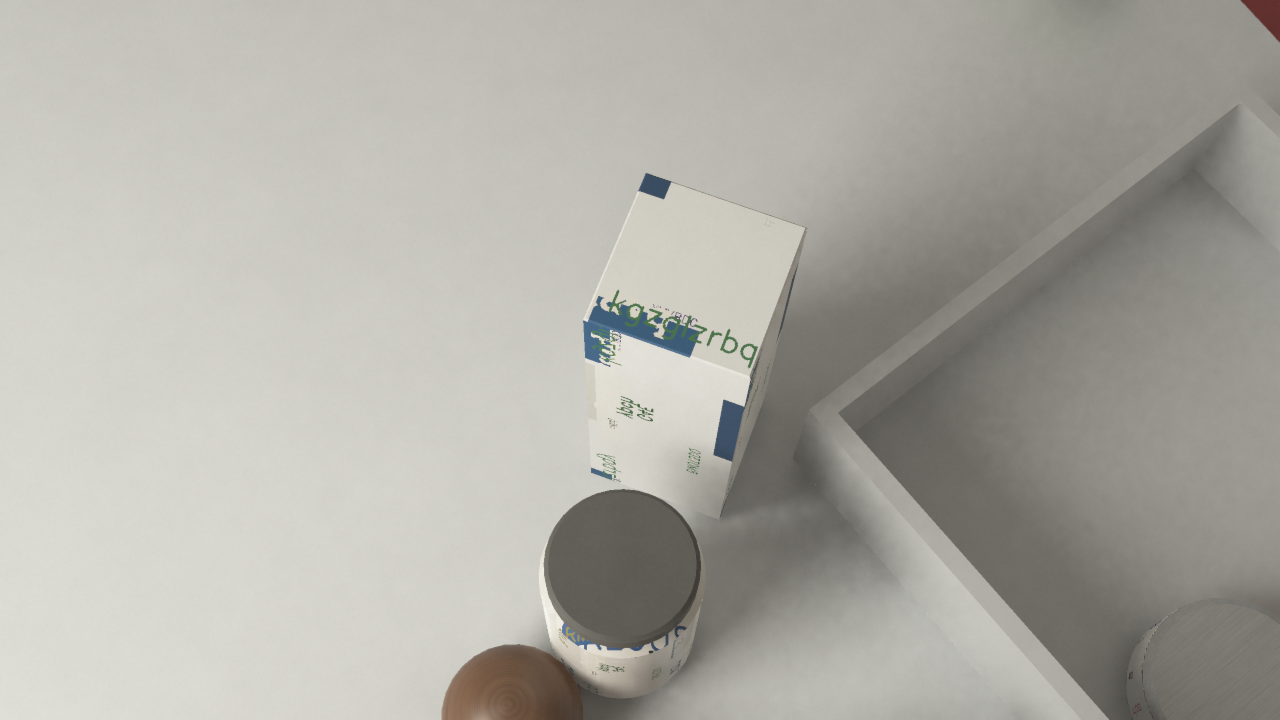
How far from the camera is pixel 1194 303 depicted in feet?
2.79

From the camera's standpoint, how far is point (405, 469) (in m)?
0.81

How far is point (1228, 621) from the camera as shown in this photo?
2.459 ft

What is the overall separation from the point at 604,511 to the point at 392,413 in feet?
0.64

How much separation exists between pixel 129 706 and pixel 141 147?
0.31 metres

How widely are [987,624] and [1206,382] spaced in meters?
0.21

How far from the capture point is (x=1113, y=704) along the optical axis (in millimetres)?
769

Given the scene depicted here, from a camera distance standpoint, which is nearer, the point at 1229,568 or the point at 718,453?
the point at 718,453

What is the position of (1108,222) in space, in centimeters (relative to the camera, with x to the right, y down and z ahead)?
(25.1, -7.4, 83.3)

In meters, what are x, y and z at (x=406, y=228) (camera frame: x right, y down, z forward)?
(-0.130, -0.073, 0.863)

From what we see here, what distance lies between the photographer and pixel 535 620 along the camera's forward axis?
783 mm

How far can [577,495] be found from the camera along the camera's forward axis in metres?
0.81

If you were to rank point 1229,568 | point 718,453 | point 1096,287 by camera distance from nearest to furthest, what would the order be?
1. point 718,453
2. point 1229,568
3. point 1096,287

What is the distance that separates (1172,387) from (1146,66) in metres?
0.20

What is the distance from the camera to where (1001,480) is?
81.1 cm

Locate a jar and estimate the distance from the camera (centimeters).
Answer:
(622, 592), 65.7 centimeters

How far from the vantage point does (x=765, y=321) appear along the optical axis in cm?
62.3

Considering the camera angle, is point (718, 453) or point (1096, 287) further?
point (1096, 287)
